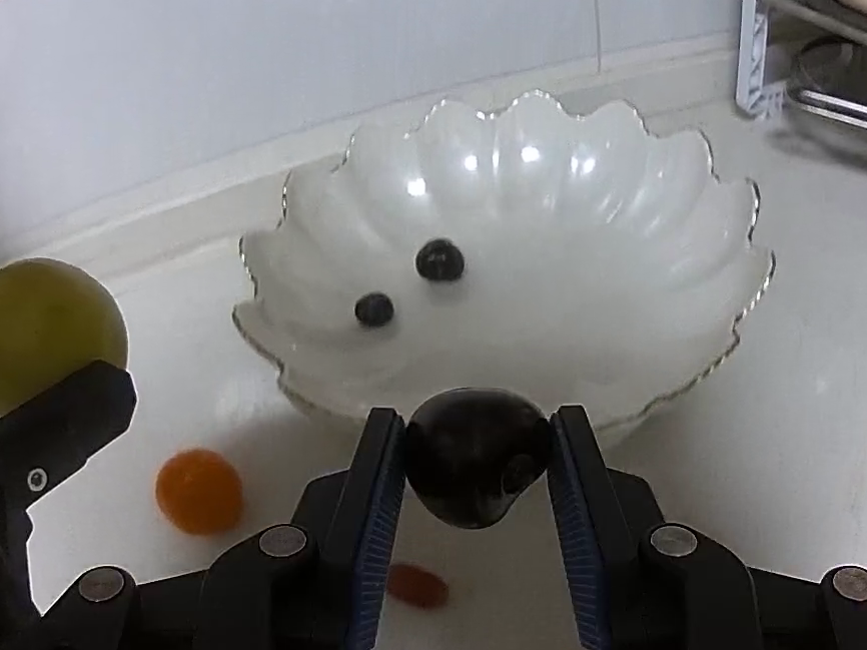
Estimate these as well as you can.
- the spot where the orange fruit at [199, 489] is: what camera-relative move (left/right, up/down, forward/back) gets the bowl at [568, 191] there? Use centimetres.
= 19.3 left; 15.4 down; 15.2 back
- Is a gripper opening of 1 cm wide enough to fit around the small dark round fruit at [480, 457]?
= no
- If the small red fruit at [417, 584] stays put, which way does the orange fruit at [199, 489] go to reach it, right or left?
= right
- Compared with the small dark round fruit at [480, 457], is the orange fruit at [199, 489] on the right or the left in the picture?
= left
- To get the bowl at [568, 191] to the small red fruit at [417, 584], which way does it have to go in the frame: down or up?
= down
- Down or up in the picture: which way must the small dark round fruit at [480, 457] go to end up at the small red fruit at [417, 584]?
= down
